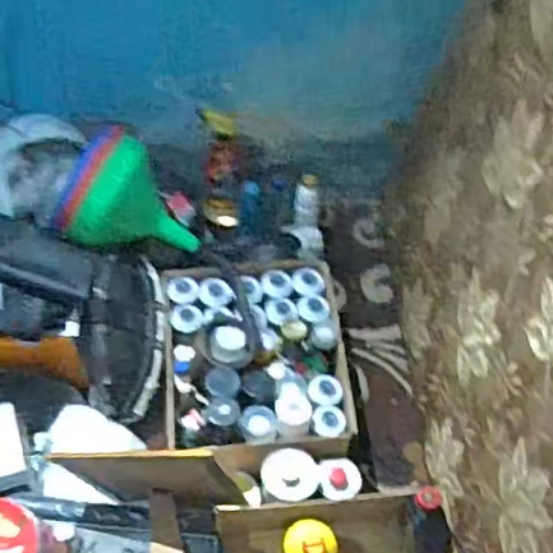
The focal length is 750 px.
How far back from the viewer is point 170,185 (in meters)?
1.74

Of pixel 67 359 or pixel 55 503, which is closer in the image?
pixel 55 503

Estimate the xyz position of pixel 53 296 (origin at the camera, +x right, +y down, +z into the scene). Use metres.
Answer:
(-0.418, 0.040, 1.405)

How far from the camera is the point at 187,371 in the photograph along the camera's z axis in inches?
55.99

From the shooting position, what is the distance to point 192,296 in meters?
1.53

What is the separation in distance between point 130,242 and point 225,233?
11.98 inches

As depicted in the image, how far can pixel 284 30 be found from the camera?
61.77 inches

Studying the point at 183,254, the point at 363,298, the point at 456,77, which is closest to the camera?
the point at 456,77

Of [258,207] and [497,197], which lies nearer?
[497,197]

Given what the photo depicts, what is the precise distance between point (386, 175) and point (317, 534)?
758mm

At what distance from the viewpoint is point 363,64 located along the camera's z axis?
60.04 inches

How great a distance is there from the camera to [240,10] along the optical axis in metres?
1.61

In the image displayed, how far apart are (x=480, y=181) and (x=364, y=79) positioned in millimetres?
414

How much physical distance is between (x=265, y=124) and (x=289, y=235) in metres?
0.24

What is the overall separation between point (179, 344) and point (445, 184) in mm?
592

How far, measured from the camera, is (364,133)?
157.4 cm

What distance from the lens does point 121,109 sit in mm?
1730

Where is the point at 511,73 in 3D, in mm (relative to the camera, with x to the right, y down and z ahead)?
(343, -292, 1142)

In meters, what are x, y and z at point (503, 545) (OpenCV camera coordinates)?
(0.349, 0.413, 1.115)

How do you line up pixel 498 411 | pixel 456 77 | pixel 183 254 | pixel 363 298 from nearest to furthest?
pixel 498 411 → pixel 456 77 → pixel 183 254 → pixel 363 298

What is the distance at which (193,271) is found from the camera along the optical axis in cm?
154.1

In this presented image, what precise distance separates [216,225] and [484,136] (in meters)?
0.71
